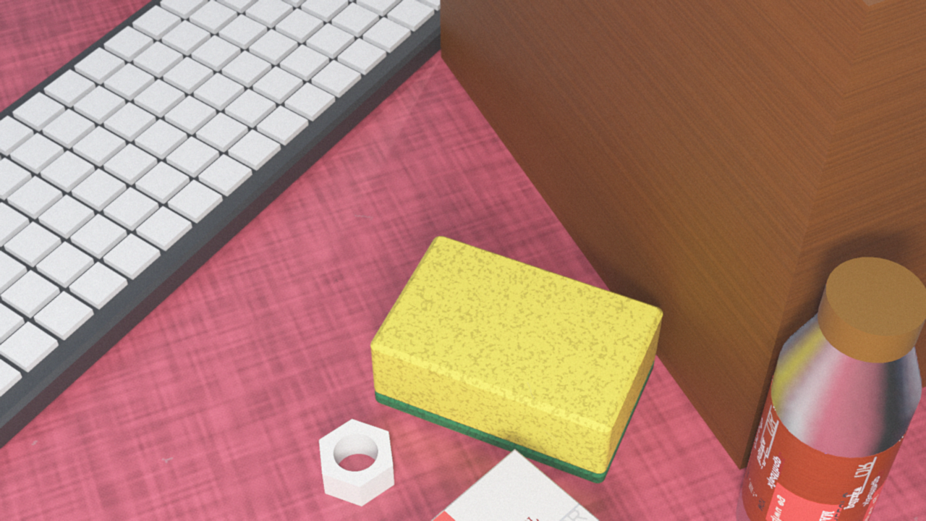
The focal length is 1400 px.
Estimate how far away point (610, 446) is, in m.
0.504
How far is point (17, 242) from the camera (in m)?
0.575
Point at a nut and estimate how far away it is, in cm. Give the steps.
Position in the image: (351, 444)
Endpoints: (352, 419), (360, 505)
Apparent size = √((360 - 352)² + (505 - 419)²) = 86 px
Real size ≈ 3.2 cm
Depth = focal length × real size / apparent size = 1400 × 3.2 / 86 = 52.1 cm
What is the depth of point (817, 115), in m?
0.395
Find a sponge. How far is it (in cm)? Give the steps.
Position in the image: (516, 357)
Endpoints: (391, 308), (639, 400)
Apparent size = √((639 - 391)² + (400 - 308)²) = 265 px
Real size ≈ 9.9 cm
Depth = focal length × real size / apparent size = 1400 × 9.9 / 265 = 52.3 cm
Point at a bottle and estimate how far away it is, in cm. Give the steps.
Position in the image: (839, 399)
Endpoints: (773, 379), (912, 418)
Apparent size = √((912 - 773)² + (418 - 379)²) = 144 px
Real size ≈ 4.3 cm
Depth = focal length × real size / apparent size = 1400 × 4.3 / 144 = 41.8 cm
